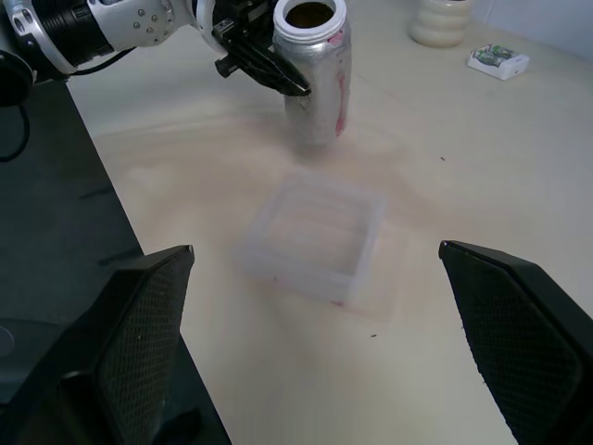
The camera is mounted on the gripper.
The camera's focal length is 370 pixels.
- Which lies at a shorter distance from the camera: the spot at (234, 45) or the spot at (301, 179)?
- The spot at (234, 45)
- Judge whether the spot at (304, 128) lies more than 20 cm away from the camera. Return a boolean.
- True
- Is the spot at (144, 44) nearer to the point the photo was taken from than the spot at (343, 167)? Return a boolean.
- True
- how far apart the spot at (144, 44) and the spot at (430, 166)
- 32.2 cm
